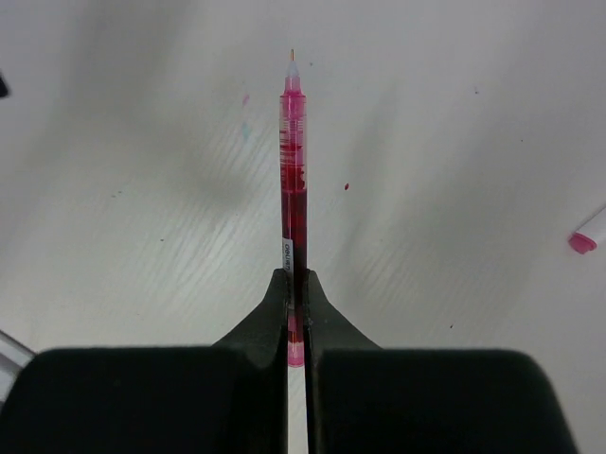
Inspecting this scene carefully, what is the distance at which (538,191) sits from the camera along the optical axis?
8.45 inches

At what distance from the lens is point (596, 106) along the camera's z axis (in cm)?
20.8

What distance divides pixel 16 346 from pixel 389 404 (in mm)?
312

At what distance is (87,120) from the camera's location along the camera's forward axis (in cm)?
24.0

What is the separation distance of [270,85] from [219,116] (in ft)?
0.122

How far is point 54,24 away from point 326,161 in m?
0.199

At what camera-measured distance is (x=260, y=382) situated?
45 millimetres

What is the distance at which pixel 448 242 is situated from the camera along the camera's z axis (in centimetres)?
22.2

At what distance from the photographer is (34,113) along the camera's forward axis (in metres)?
0.243

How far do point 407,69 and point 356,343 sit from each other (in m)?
0.189

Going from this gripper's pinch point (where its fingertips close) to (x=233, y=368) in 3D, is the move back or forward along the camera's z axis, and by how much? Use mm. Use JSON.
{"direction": "back", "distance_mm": 114}

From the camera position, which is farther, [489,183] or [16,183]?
[16,183]

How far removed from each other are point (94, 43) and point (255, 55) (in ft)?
0.350

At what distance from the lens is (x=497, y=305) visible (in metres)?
0.222

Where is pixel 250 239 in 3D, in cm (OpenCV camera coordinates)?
(-3.2, 0.7, 23.4)

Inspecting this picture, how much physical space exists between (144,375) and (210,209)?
0.683 ft

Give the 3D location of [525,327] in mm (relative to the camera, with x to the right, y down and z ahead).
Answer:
(135, 60, 221)

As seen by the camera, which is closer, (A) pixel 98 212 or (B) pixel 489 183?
(B) pixel 489 183

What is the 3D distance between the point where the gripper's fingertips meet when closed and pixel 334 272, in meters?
0.085

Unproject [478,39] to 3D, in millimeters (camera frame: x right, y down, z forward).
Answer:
(103, -109, 212)

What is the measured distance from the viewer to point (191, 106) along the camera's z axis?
0.232 m

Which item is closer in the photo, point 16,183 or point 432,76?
point 432,76

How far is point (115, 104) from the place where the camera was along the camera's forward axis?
23.7 centimetres

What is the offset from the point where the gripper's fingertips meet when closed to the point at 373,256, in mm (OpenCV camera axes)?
(46, -3, 78)

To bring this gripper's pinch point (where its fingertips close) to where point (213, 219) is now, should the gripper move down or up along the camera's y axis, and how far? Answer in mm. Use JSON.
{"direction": "up", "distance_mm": 26}
